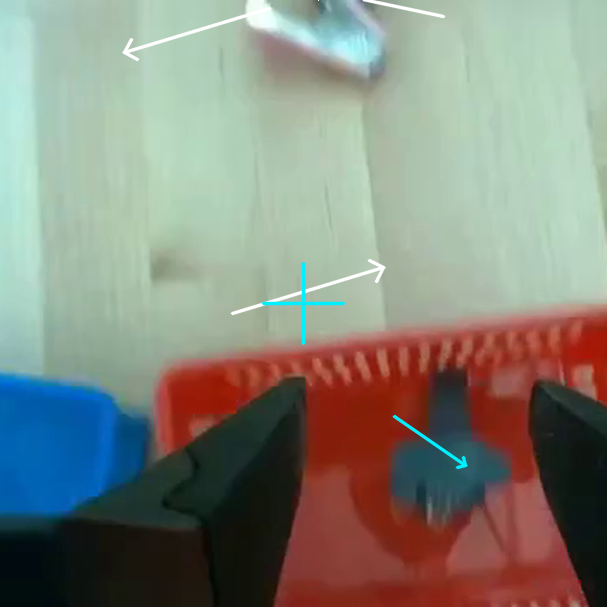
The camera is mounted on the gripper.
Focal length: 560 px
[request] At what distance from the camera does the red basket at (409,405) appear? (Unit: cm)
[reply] 21.9 cm
